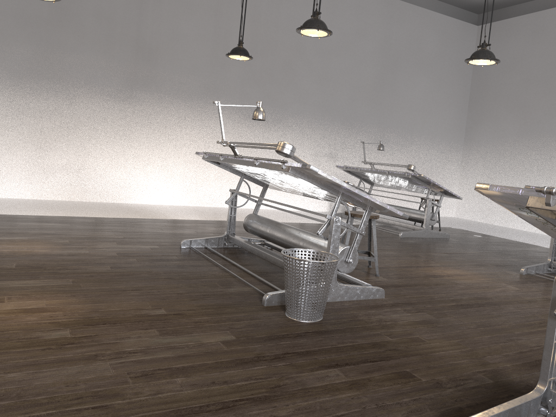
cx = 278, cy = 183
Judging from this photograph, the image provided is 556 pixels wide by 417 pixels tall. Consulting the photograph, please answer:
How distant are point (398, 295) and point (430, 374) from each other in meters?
1.38

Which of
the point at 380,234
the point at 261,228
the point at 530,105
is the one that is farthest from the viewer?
the point at 530,105

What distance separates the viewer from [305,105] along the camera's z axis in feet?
29.2

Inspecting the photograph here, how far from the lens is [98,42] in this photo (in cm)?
708

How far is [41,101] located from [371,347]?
6.09 meters

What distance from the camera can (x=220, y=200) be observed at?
825 cm

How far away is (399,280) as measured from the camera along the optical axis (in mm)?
4099

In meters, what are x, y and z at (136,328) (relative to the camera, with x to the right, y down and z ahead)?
(-0.72, 0.74, 2.44)

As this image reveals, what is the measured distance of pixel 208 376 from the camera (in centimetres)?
200

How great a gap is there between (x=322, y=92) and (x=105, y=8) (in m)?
4.00

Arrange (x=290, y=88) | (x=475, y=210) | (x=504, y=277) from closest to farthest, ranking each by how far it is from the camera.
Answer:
(x=504, y=277) < (x=290, y=88) < (x=475, y=210)

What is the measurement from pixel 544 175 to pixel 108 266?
28.2 feet

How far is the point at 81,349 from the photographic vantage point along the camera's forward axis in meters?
2.13

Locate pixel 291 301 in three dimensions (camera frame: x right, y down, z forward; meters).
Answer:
(0.08, 0.69, 2.81)

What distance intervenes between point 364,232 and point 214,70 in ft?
17.6

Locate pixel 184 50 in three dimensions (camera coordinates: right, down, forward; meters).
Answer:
(-1.49, -2.13, 7.71)

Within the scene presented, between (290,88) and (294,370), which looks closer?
(294,370)

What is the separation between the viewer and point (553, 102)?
9215 mm

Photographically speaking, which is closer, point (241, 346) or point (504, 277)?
point (241, 346)

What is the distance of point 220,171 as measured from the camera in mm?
8188

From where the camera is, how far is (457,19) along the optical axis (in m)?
10.5

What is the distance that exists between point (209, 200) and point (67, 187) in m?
2.22

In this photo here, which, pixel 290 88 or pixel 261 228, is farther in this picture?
pixel 290 88
